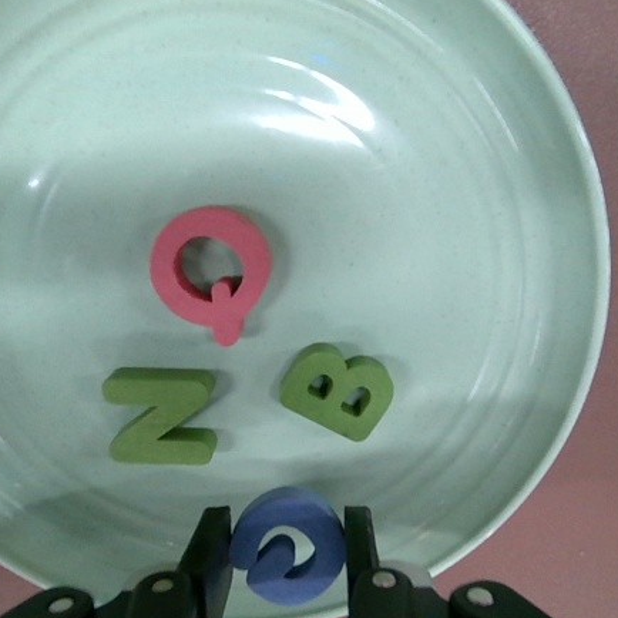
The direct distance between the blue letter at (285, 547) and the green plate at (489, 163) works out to 116 mm.
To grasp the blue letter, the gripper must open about 30 mm.
